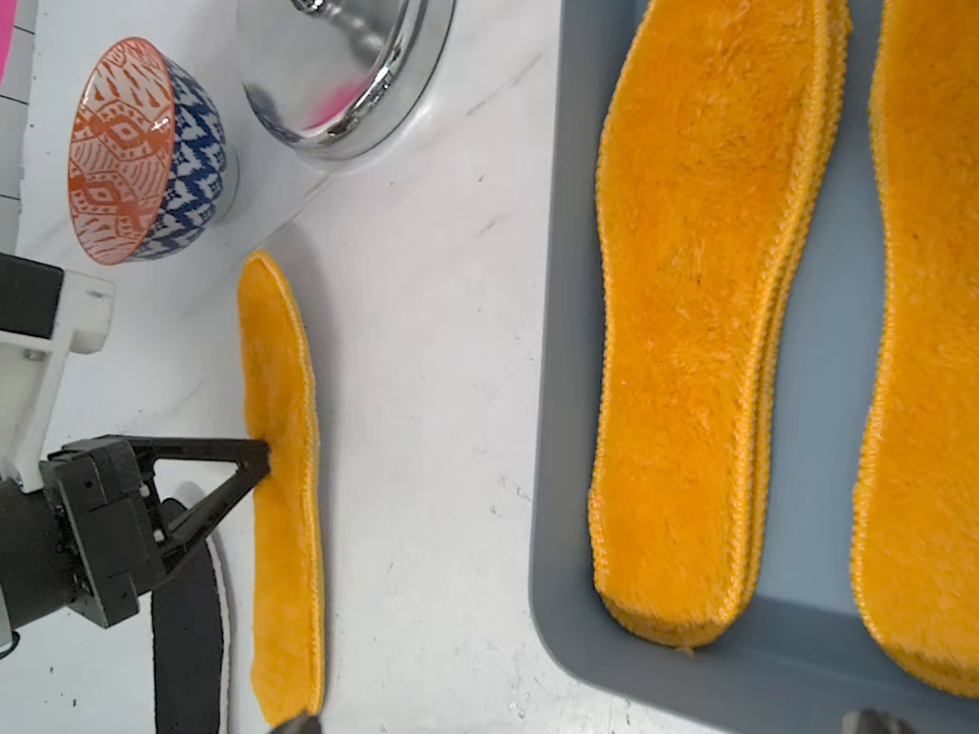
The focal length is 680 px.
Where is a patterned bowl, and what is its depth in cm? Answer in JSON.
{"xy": [187, 171], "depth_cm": 35.8}
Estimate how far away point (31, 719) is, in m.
0.526
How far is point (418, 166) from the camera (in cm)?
33.3
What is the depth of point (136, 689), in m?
0.447
